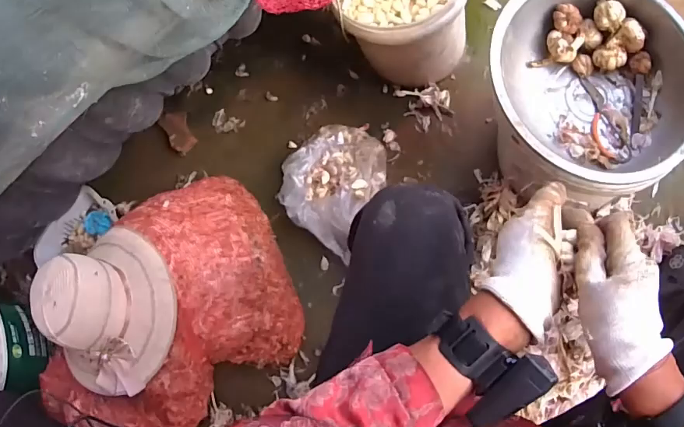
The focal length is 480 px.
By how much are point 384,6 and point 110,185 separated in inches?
31.79

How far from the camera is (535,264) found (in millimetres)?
345

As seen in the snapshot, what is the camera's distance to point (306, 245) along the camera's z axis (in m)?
1.012

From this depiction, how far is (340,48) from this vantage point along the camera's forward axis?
1.119m

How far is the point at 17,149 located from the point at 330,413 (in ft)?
1.751

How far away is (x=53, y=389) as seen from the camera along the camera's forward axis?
80.3cm

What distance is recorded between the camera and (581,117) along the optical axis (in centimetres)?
65.0

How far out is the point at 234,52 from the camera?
1186 mm

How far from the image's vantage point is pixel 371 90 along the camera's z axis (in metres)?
1.071

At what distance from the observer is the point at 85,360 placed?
2.392ft

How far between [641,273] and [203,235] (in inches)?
27.45

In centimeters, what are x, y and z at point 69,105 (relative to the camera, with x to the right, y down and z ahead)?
(-36.5, -13.7, 55.6)

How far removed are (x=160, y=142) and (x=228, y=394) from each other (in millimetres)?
636

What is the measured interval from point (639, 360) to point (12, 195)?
0.861 meters

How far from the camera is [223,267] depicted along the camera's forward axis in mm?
810

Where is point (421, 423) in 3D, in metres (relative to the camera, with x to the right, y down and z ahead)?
(0.061, 0.161, 0.338)

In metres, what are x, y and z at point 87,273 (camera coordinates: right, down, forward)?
(-0.400, 0.106, 0.685)
